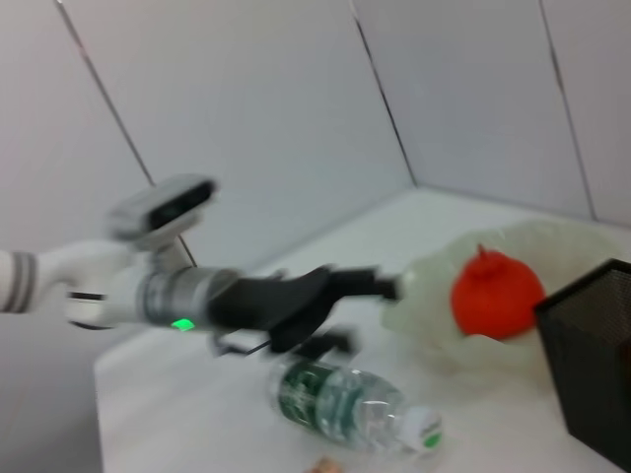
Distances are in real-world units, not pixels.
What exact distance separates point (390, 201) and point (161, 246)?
55.9 centimetres

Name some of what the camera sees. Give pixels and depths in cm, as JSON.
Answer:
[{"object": "bottle", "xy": [350, 404], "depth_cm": 48.0}]

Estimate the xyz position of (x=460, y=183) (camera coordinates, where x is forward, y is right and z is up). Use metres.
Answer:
(0.925, 0.215, 0.084)

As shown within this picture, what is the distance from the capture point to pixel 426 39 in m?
0.81

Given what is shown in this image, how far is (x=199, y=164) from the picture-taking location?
0.92m

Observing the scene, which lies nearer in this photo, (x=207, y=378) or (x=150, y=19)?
(x=207, y=378)

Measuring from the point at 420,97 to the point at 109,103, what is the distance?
45.4 cm

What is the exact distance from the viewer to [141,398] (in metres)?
0.72

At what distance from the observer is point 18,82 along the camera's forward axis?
0.81 meters

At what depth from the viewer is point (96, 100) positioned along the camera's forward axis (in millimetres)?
851

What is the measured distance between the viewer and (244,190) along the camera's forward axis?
95.7cm

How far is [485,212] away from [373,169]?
25.2 centimetres

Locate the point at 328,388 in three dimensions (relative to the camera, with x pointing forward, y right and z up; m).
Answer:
(0.498, 0.006, -0.126)

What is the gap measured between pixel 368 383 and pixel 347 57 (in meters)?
0.63

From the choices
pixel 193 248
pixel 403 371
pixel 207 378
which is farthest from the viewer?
pixel 193 248

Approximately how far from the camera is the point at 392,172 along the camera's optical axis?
103.9cm

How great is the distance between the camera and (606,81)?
59.1cm

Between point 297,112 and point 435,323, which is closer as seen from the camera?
point 435,323
